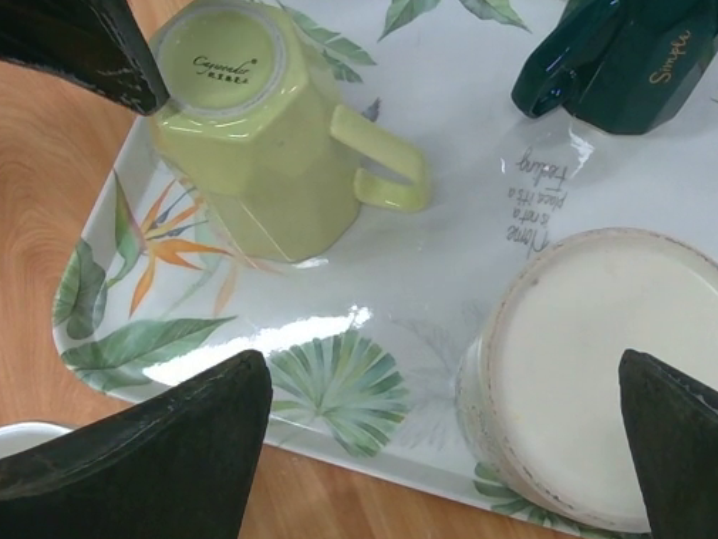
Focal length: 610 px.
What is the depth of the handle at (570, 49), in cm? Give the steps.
True span: about 2.2 cm
Edges: (549, 34), (586, 61)
Span in pixels = sqrt((586 - 549)^2 + (61 - 34)^2) = 46 px
Distance = focal length * true span / span in pixels = 610 * 2.2 / 46 = 29.2 cm
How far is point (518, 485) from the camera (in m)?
0.207
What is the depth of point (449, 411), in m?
0.303
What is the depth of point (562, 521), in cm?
28.2
